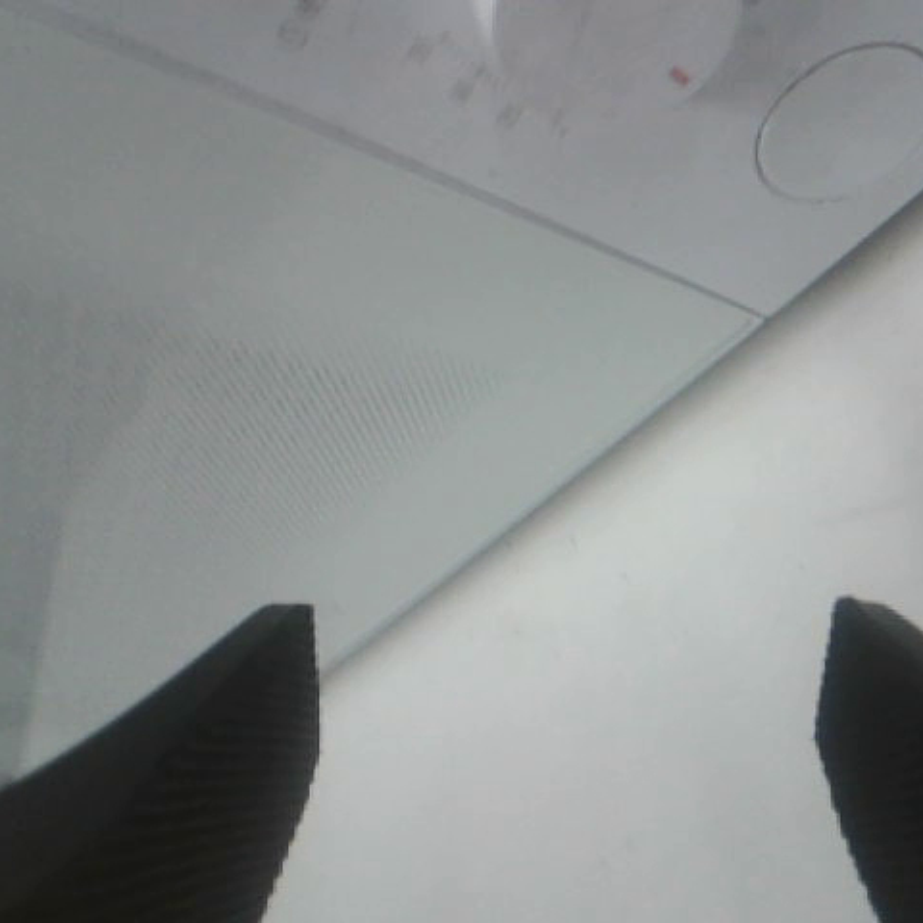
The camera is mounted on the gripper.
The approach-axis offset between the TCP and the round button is 0.076 m.
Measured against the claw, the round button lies right.
